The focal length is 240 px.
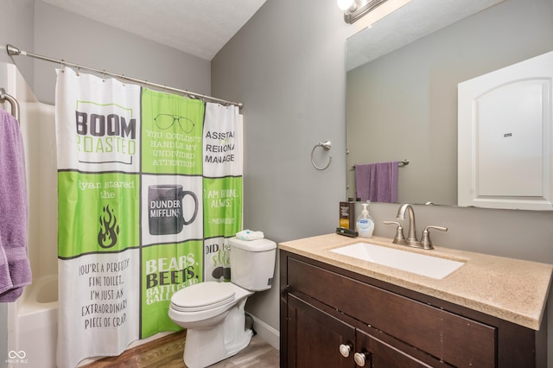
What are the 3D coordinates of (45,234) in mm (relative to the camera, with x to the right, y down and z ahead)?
(-1915, 419, 1995)

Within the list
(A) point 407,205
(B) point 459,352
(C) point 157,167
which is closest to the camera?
(B) point 459,352

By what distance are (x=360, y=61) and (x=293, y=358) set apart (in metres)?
1.55

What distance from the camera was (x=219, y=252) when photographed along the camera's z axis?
6.96 ft

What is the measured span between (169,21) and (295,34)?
1239mm

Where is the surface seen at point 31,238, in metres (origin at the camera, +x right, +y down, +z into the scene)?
(-1.88, 0.42, 1.85)

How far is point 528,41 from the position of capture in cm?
87

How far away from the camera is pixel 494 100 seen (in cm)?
93

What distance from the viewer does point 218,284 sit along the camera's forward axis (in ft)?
5.85

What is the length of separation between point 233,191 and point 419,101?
1.54 metres

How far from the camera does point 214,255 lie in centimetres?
210

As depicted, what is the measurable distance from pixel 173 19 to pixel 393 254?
2.51 m

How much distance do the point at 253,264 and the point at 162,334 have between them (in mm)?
951

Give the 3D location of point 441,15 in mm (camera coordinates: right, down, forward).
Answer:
(732, -751, 1070)

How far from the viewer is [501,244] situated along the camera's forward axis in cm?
91

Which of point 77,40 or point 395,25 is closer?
point 395,25

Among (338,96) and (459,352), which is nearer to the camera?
(459,352)

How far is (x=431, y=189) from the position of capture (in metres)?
1.10

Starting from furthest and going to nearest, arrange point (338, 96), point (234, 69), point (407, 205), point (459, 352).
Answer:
point (234, 69), point (338, 96), point (407, 205), point (459, 352)

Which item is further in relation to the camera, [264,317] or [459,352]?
[264,317]

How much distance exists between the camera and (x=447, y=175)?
1.06 metres

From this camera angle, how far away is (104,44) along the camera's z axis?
7.27ft

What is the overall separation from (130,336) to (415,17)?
260 centimetres
